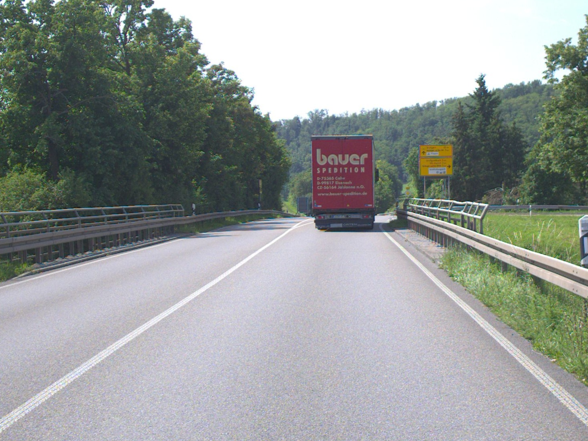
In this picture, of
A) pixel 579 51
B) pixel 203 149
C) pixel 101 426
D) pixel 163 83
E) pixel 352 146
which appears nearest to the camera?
pixel 101 426

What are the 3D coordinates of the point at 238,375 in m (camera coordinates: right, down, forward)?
(-0.47, 1.30, 11.66)

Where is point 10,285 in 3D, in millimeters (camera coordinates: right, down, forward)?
(-5237, 1199, 25598)

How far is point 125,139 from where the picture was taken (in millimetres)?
58336

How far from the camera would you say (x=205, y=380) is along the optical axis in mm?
11406

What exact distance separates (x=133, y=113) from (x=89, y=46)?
3540 mm

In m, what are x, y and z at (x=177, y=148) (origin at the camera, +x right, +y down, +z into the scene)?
(-5.64, -3.46, 66.84)

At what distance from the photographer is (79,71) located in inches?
2322

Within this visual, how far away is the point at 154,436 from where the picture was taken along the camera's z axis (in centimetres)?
873

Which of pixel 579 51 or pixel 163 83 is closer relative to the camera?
pixel 163 83

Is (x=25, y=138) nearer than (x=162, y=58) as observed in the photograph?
Yes

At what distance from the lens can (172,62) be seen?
2756 inches

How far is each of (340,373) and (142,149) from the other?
157 feet

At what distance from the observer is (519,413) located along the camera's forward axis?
9.63 meters

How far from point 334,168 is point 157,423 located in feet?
155

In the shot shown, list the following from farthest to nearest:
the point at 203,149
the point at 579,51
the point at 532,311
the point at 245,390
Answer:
the point at 579,51 > the point at 203,149 > the point at 532,311 > the point at 245,390

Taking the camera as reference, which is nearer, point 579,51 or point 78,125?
point 78,125

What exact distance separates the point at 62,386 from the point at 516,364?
13.3 feet

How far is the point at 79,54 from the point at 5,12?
4186mm

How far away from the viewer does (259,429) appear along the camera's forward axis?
9078 mm

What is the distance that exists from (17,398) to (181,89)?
57.0 metres

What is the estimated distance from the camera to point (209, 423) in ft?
30.5

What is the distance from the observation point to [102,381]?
11.3 metres
